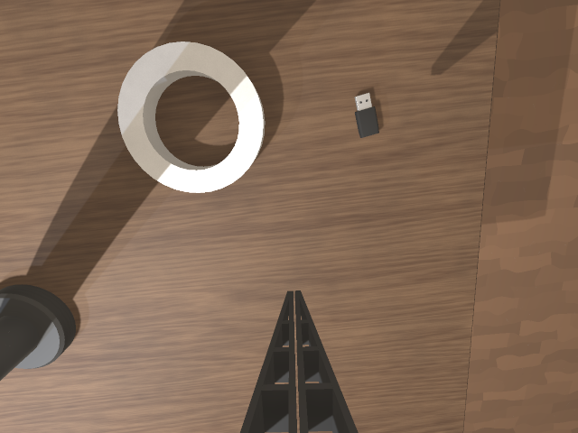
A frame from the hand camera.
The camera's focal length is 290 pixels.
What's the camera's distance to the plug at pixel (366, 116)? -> 251 millimeters.
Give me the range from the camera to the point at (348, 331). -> Approximately 324 millimeters.
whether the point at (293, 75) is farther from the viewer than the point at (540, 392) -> No.
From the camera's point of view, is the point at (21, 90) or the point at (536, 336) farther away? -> Looks like the point at (536, 336).
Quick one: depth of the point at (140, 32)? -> Somewhere near 236 millimeters.
